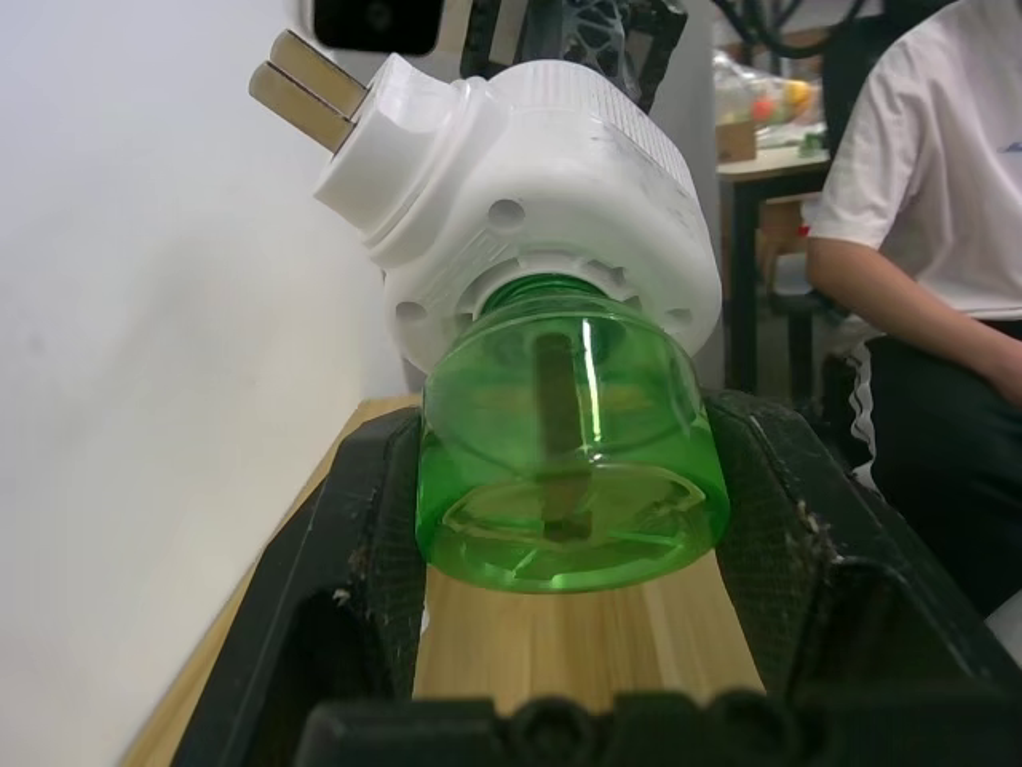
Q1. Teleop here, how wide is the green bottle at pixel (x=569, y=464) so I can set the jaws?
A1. About 1.5 inches

